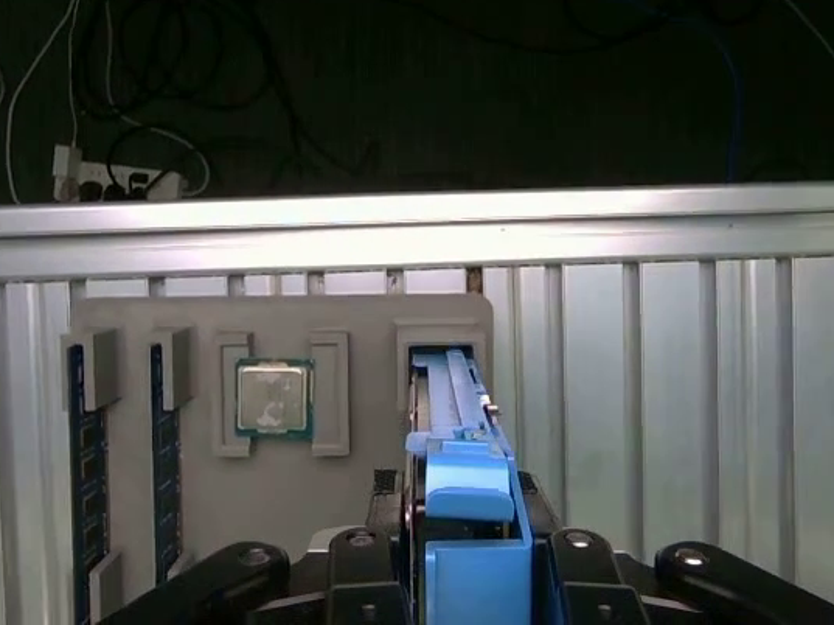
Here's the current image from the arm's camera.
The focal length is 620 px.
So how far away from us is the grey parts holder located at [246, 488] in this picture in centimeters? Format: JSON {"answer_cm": 30.2}
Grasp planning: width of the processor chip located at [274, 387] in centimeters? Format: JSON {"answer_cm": 3.4}
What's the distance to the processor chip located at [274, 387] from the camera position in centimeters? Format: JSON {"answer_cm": 28.9}
